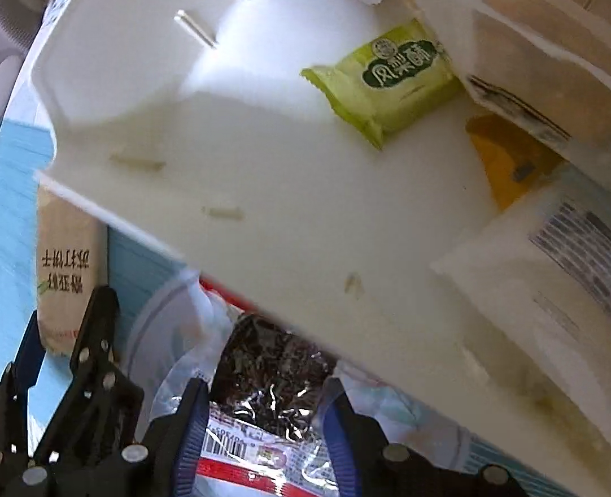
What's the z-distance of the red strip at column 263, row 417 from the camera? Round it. approximately 10 cm
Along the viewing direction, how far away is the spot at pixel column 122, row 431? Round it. approximately 11 cm
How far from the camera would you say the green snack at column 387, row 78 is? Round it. approximately 14 cm
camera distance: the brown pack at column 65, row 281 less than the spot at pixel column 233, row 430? no
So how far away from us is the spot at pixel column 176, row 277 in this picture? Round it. approximately 17 cm
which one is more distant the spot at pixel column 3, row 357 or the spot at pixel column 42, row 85 the spot at pixel column 3, row 357
